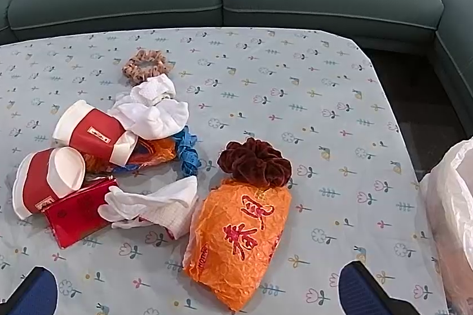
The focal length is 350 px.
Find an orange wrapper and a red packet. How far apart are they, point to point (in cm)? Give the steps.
Orange wrapper: pixel (236, 232), depth ≈ 32.2 cm
Red packet: pixel (73, 217), depth ≈ 36.9 cm
Offset in the image plane ≈ 17.5 cm
Depth offset = 36.9 − 32.2 = 4.7 cm
Total distance = √(offset in the image plane² + depth offset²) = √(17.5² + 4.7²) = 18.1 cm
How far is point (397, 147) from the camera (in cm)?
40.5
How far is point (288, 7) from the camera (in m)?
0.868
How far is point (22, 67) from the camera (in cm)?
57.7
